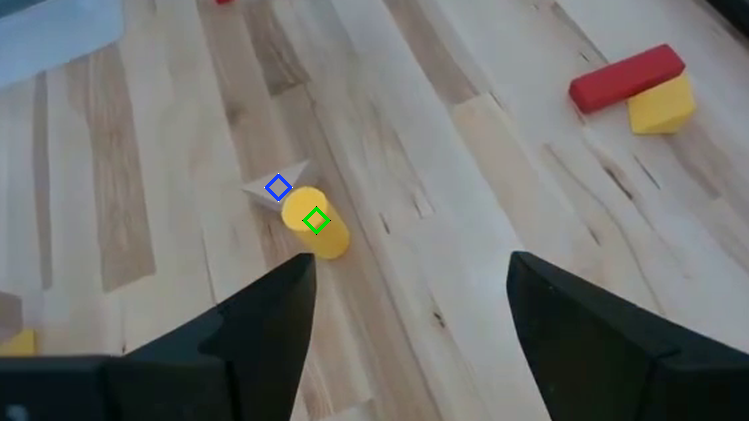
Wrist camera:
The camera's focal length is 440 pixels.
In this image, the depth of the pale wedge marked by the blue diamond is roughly 318 millimetres.
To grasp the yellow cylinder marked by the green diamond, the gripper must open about 29 millimetres.
